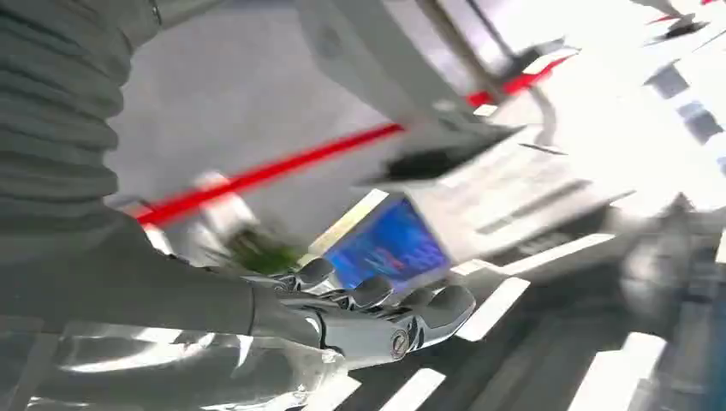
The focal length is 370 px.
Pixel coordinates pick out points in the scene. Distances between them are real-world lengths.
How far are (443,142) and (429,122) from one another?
6.6 cm

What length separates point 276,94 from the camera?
2.131 m

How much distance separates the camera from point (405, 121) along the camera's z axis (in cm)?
101.4

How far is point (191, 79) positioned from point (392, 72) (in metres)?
1.117

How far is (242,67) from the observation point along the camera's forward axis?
1.804 meters

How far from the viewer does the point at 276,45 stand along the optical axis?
1834mm

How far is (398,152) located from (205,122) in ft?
4.391

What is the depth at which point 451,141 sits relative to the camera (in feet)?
3.146

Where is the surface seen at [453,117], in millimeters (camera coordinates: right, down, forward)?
(245, -247, 1011)

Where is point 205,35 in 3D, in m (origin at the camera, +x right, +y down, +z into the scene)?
(-0.658, -0.722, 1.535)

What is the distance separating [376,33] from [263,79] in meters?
1.100

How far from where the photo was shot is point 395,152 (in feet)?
3.514

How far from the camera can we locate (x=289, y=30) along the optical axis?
1.809 m

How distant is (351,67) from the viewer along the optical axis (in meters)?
1.070

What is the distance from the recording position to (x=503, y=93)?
1303 millimetres

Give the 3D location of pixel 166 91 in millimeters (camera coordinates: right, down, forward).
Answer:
(-884, -526, 1650)
